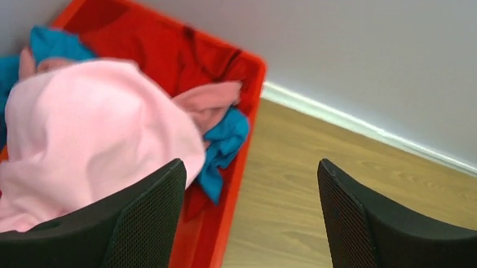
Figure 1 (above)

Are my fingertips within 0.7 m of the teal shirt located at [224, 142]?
Yes.

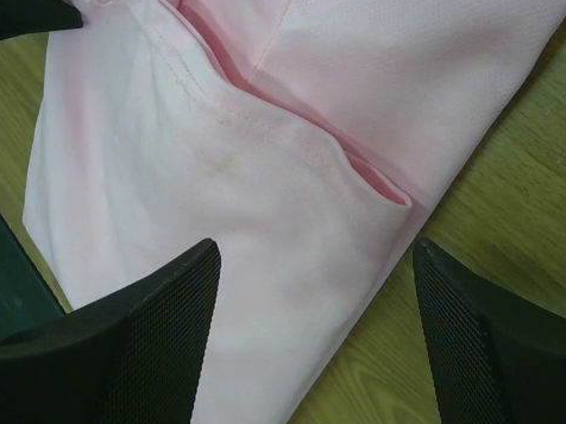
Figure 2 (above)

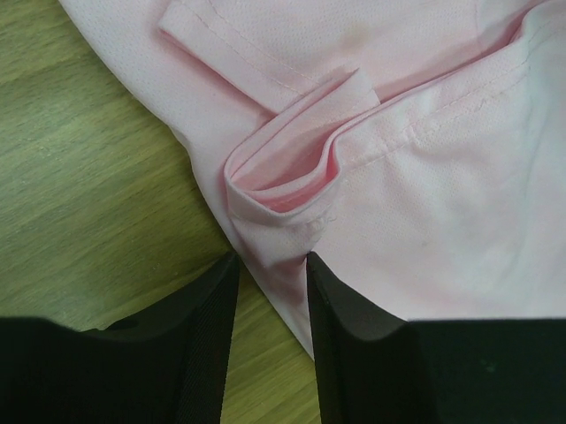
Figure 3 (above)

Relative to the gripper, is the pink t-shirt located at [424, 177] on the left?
No.

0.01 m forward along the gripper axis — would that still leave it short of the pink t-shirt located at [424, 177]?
Yes.

